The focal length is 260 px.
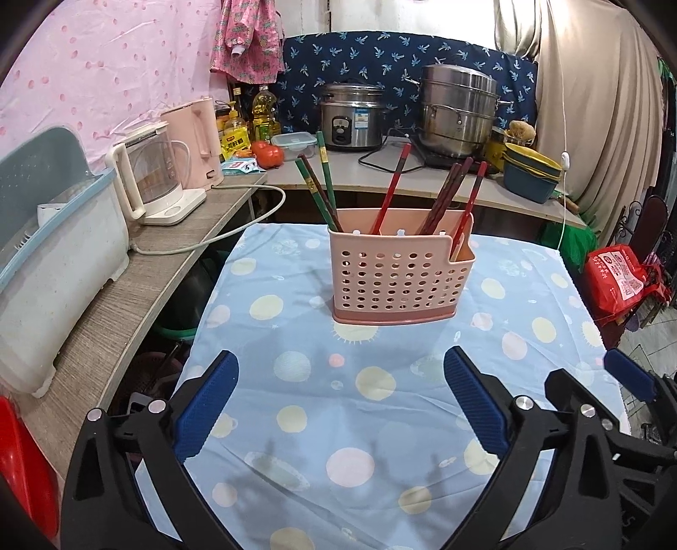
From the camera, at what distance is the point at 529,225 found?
2.465 feet

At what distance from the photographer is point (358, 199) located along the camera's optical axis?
2.534 feet

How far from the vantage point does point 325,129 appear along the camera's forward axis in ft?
2.764

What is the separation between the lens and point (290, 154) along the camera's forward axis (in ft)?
2.602

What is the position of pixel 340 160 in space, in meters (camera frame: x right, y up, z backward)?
(0.006, 0.376, -0.806)

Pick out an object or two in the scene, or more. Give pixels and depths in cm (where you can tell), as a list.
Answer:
- rice cooker (351, 116): 77.7 cm
- pink perforated utensil basket (399, 274): 30.2 cm
- blue dotted cloth (339, 406): 27.0 cm
- white kettle (148, 186): 42.7 cm
- blue-lidded bin (46, 250)
- pink kettle (195, 143): 50.4 cm

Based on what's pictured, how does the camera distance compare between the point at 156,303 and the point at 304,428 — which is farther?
the point at 156,303

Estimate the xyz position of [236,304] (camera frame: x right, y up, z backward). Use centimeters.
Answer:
(-16.3, -4.7, -39.2)

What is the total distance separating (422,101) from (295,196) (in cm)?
54.7

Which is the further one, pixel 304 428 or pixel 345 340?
pixel 345 340

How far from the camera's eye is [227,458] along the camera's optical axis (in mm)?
214

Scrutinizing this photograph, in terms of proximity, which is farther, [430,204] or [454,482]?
[430,204]

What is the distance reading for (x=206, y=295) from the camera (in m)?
0.599

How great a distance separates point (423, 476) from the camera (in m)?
0.200

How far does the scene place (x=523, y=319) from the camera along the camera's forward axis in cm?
34.5

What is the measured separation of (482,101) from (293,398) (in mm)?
925

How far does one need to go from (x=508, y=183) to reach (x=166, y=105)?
1.180 m

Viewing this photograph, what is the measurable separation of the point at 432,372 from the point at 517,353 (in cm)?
14.2
